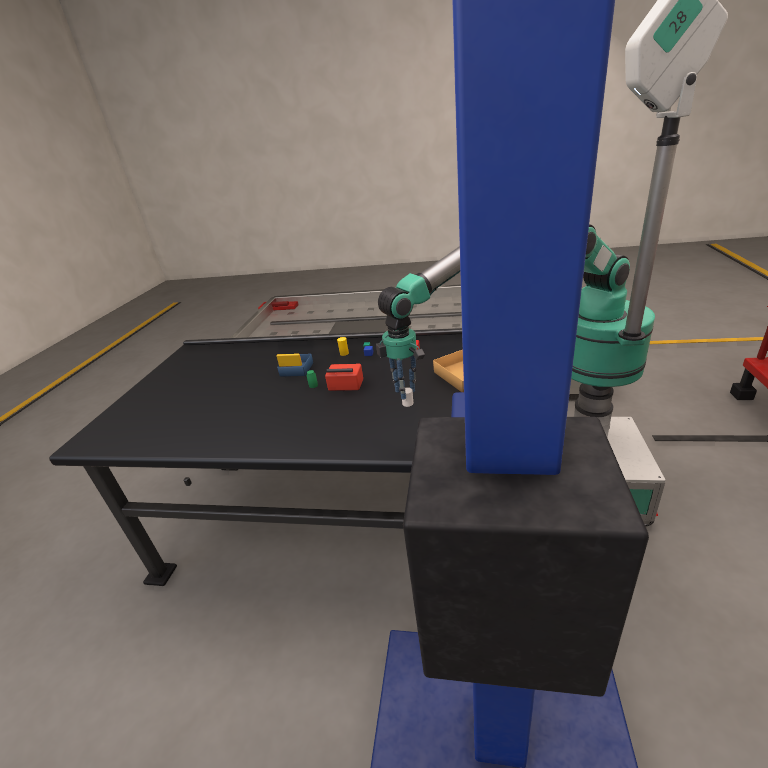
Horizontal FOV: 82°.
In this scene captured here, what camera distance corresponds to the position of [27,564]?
7.789ft

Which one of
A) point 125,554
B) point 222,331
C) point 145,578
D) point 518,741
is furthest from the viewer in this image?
point 222,331

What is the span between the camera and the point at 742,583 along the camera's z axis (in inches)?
71.95

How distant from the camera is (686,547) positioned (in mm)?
1998

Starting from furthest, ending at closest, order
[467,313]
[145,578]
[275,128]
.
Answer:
1. [275,128]
2. [145,578]
3. [467,313]

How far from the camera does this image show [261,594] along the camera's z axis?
2.05 m

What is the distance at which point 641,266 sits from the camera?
4.914ft

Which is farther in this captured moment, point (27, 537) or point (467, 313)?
point (27, 537)

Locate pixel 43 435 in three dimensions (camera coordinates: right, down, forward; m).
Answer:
(-2.711, 0.410, 3.498)

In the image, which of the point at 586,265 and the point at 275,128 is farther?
the point at 275,128

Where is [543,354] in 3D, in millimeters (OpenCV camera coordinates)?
(217, -40, 599)

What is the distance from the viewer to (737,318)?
149.37 inches

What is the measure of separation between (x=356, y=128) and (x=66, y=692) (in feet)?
19.75

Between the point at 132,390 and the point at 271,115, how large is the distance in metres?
5.03

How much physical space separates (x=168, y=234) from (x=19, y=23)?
2.65m

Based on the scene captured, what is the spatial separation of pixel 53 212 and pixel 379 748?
6.42 m

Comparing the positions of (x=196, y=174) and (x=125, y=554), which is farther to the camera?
(x=196, y=174)

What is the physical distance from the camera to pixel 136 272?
21.603ft

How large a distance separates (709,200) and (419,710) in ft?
21.40

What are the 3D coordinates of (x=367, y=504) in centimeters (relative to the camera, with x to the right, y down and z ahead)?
(-9.2, 67.3, 245.4)

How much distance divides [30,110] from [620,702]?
7309mm

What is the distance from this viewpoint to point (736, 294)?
4.21 m

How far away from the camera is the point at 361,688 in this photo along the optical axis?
1658mm
